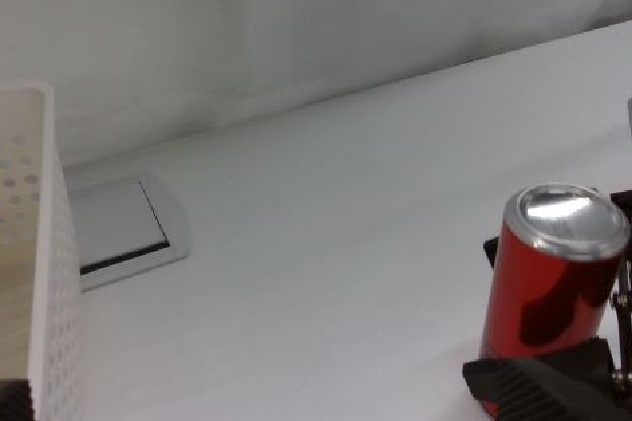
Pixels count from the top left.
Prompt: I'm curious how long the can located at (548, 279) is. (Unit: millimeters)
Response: 83mm

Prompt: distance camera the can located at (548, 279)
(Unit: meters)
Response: 0.276m

